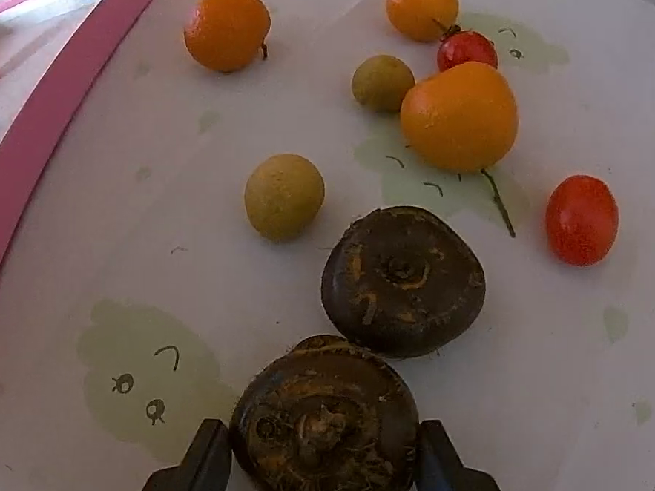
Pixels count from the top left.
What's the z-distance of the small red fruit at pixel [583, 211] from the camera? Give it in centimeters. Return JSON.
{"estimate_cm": 12.3}
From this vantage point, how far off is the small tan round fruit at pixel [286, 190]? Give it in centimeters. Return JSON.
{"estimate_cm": 13.6}
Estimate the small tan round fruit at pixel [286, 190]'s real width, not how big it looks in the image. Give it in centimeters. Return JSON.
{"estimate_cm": 2.7}
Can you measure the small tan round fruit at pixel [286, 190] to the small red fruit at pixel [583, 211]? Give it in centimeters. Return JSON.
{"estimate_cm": 9.3}
